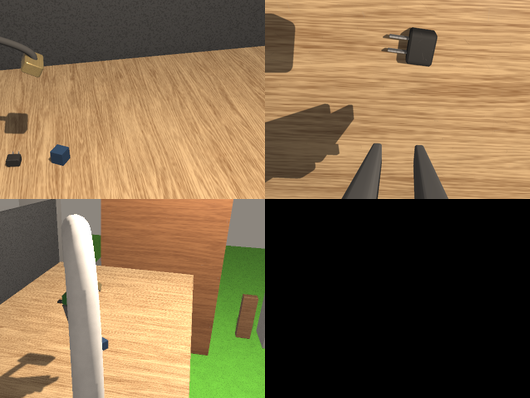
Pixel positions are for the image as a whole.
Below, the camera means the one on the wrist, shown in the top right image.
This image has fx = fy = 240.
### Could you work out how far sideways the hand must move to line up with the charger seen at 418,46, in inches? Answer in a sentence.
Compared with the fingertips, the charger seen at 418,46 sits off to the side by 0.6 in right.

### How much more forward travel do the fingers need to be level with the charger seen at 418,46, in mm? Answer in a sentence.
Along the gripper's pointing direction, the charger seen at 418,46 lies ahead of the fingertips by 95 mm.

